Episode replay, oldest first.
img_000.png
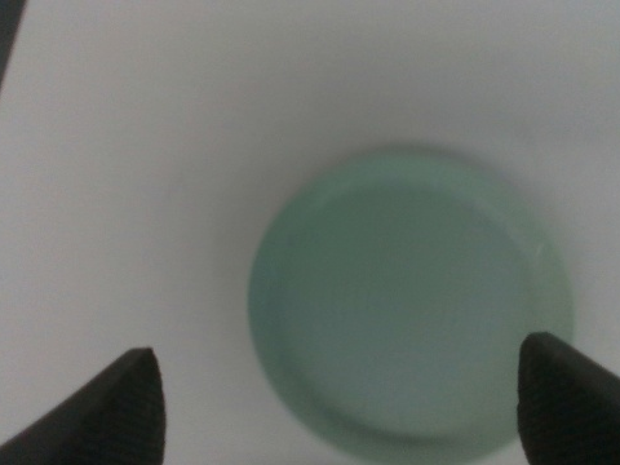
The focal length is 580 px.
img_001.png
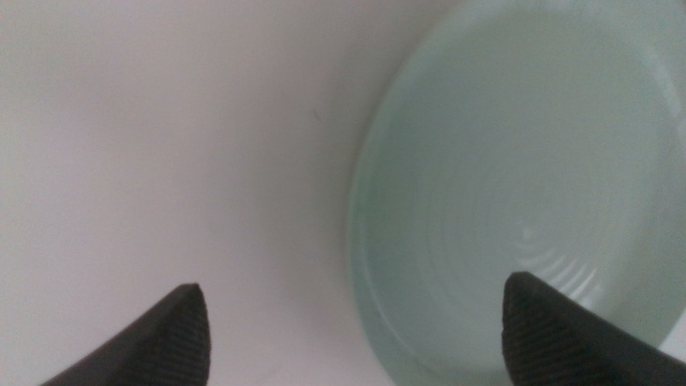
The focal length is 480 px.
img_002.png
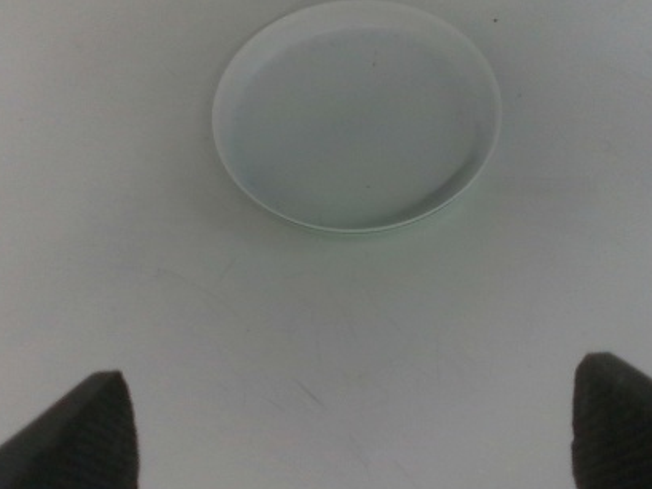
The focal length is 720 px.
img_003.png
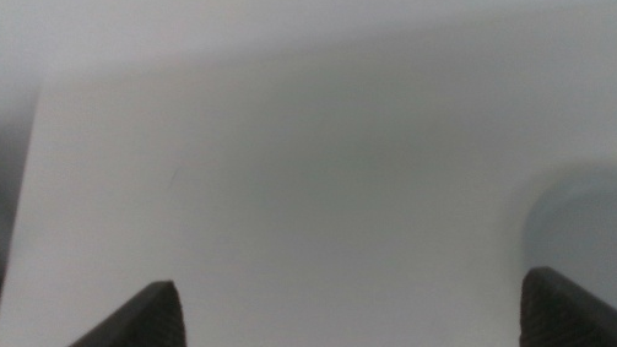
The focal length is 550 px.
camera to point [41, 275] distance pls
48.7 centimeters
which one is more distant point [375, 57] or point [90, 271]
Point [375, 57]
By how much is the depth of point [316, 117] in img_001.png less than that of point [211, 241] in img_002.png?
29.1 centimeters
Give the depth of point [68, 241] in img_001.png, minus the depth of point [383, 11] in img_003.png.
-44.8 centimeters
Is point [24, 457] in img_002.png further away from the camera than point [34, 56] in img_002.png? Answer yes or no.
No
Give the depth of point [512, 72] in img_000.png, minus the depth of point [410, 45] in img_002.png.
-12.5 centimeters
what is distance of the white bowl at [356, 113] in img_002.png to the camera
49.8 centimeters
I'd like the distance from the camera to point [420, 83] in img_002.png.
50.9 centimeters
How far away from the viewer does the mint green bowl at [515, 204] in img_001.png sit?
20.4 centimeters
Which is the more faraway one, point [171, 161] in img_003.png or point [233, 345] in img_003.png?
Point [171, 161] in img_003.png
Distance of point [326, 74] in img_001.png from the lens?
17.3 centimeters
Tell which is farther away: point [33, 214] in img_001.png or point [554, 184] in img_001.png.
Point [554, 184] in img_001.png
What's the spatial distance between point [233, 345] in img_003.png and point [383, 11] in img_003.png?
37.9 centimeters
